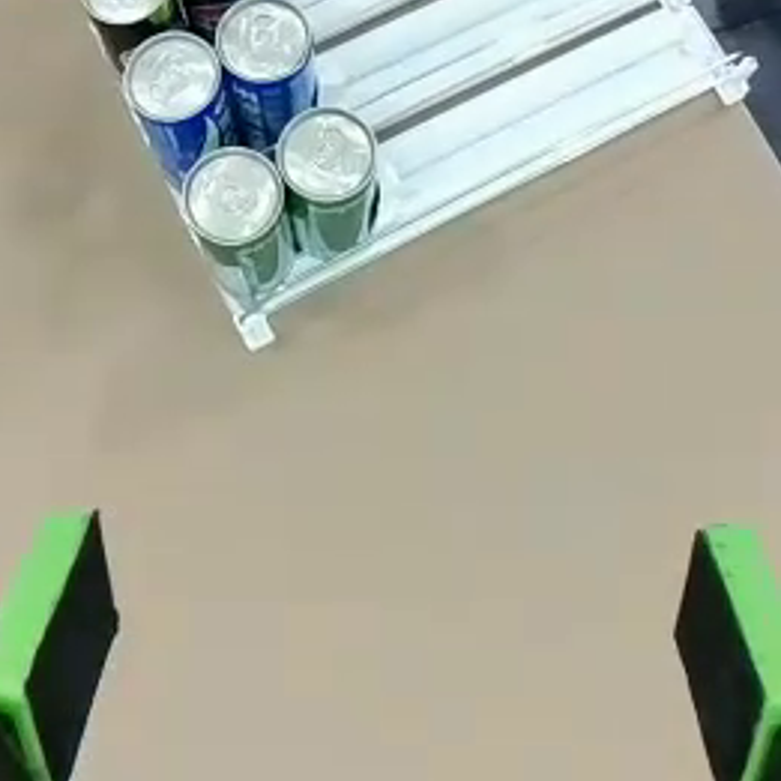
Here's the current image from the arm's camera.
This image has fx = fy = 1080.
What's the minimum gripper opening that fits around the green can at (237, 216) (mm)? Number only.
45
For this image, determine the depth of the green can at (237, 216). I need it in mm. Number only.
542
